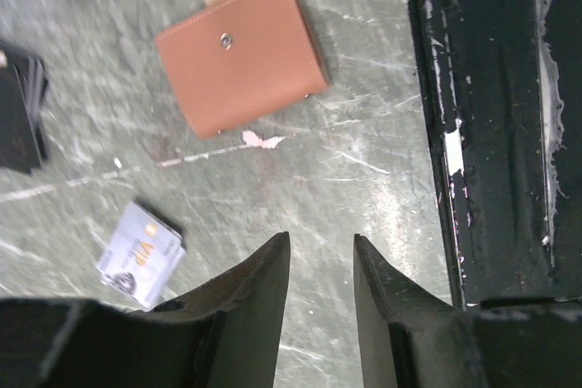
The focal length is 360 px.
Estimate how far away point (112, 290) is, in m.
0.347
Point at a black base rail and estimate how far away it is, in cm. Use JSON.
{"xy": [499, 165], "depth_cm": 24.1}
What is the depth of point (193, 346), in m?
0.052
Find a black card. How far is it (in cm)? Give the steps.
Location: (16, 107)
Opposite edges: (17, 46), (17, 171)
Span in pixels = 171 - 46 = 125 px
Real span ≈ 10.4 cm
Distance from the camera = focal length × real span / span in pixels = 360 × 10.4 / 125 = 30.0 cm
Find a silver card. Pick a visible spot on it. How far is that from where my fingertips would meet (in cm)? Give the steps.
Where the fingertips would meet: at (321, 242), depth ≈ 14.9 cm
Silver card: at (141, 256), depth ≈ 31.1 cm
Ahead = object depth - fingertip depth = 31.1 - 14.9 = 16.2 cm
Right of the fingertips ≈ -16.5 cm
Down from the fingertips ≈ 3.2 cm
Distance = √(ahead² + right² + down²) = √(16.2² + (-16.5)² + 3.2²) = 23.3 cm
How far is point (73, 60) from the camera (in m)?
0.282
